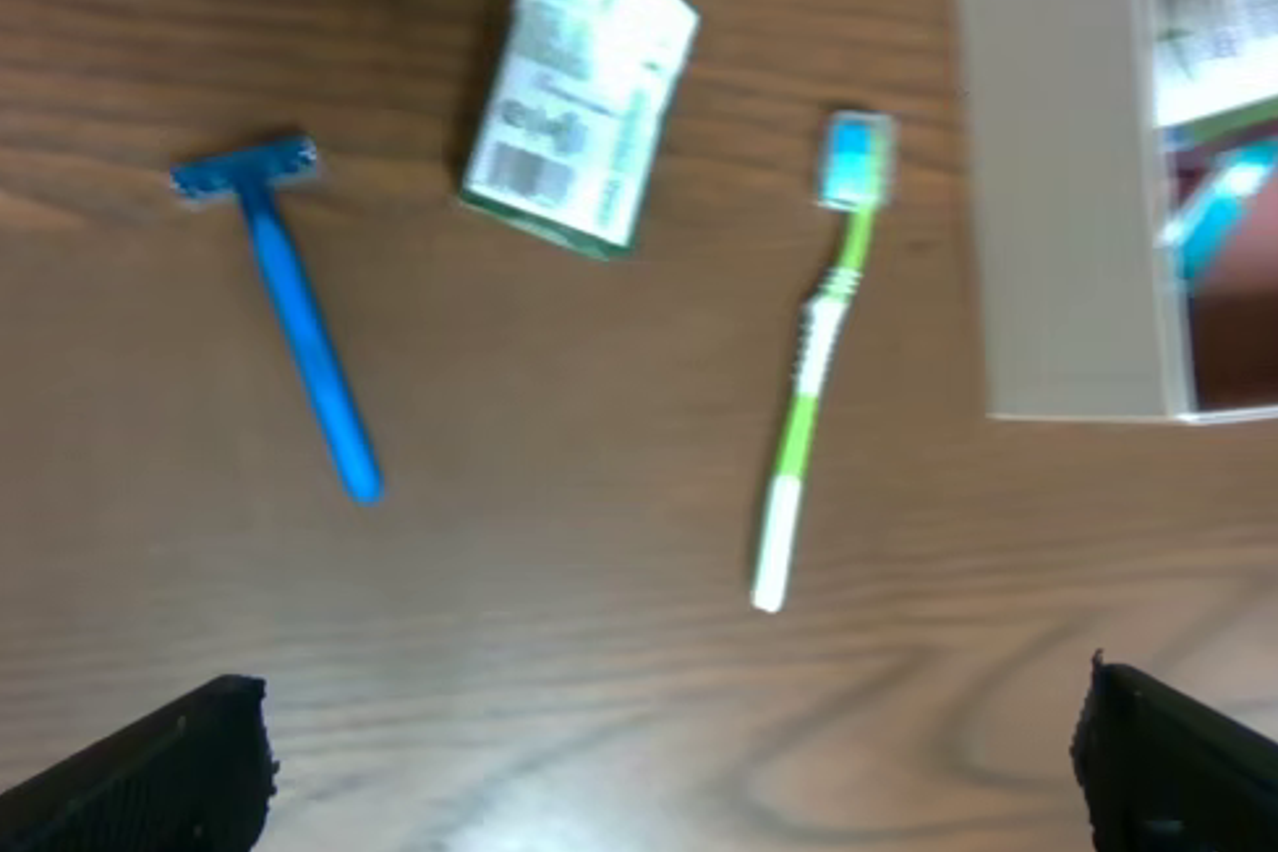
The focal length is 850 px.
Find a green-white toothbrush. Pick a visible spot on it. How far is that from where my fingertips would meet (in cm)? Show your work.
Where the fingertips would meet: at (650, 715), depth ≈ 9.5 cm
Green-white toothbrush: at (863, 129), depth ≈ 32.0 cm
Ahead = object depth − fingertip depth = 32.0 − 9.5 = 22.5 cm
Right of the fingertips ≈ 7.8 cm
Down from the fingertips ≈ -14.2 cm
Distance = √(ahead² + right² + down²) = √(22.5² + 7.8² + (-14.2)²) = 27.7 cm
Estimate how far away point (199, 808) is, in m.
0.081
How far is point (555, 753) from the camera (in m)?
0.296
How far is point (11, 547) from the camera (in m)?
0.246
